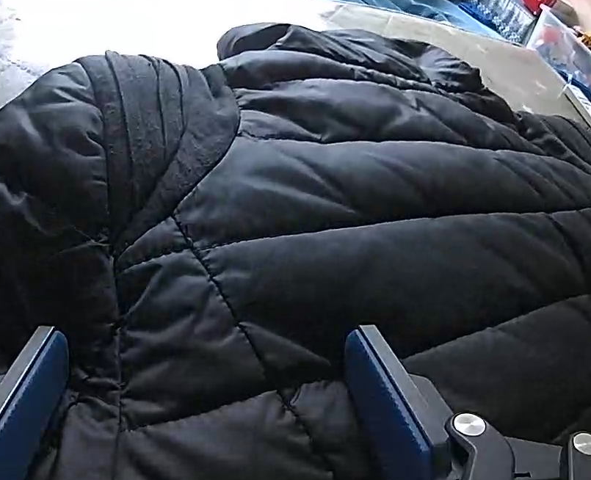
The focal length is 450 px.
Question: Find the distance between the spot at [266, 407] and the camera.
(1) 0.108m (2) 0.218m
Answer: (1)

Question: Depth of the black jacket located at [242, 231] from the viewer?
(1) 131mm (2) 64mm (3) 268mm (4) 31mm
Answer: (1)

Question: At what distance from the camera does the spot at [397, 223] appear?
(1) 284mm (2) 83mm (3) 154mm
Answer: (3)

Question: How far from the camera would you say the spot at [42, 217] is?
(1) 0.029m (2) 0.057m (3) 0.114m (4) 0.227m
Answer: (3)

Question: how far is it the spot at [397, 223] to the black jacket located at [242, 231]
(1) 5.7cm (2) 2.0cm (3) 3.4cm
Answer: (1)

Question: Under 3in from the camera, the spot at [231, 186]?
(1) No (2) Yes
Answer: (1)

